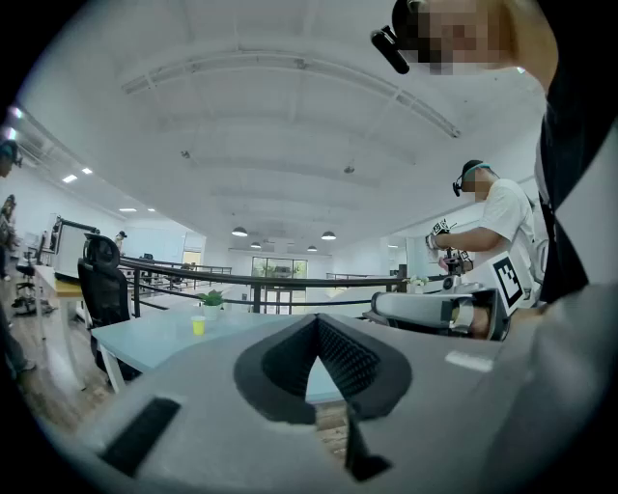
Guess how far the yellow cup at 197,324 is from the lens. Measure in feet. Just the number.
Answer: 1.7
the depth at the spot at pixel 211,198 in feet? Just the number.
Answer: 15.3
Is the distance from the camera to the spot at pixel 297,132 greater than the distance to the spot at pixel 388,312?
Answer: Yes.
How far away does the spot at pixel 396,229 sit from the point where this was shot in feet? Just the number.
Answer: 12.8
which of the spot at pixel 372,258 and the spot at pixel 396,302 does the camera see from farther away
Answer: spot at pixel 372,258
What is the direct line distance between the yellow cup at 197,324 and the spot at pixel 211,198 in feet? Just the number.
Answer: 18.6
What distance separates the spot at pixel 295,263 from the camera in feet? Just the number.
Answer: 21.3
